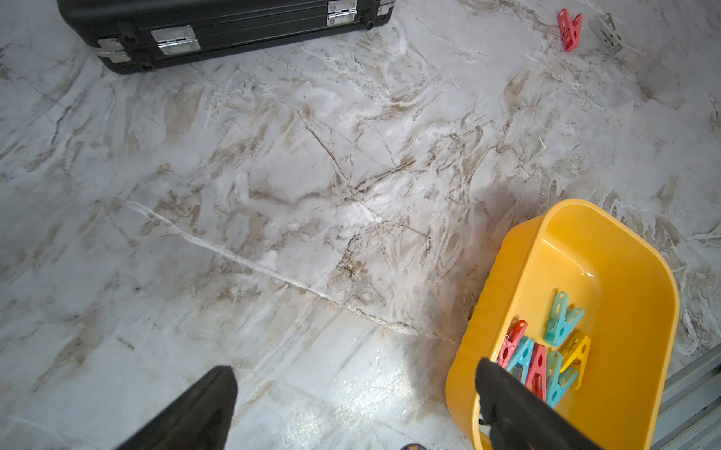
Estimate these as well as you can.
how far forward must the claw go to be level with the shallow yellow plastic storage box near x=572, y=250
(in inches) Digits only.
7.7
Which horizontal and vertical shift centers the end effector on the black latched case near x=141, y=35 in inches? Digits only. Use signs: + is right and up.
[-7.0, 5.1]
The black latched case: still ahead of the fingertips after they advance 4 inches in the direction they face?
yes
How far do I need to slide sideways to line up with the shallow yellow plastic storage box in inches? Digits only. Use signs: + is right.
10.0
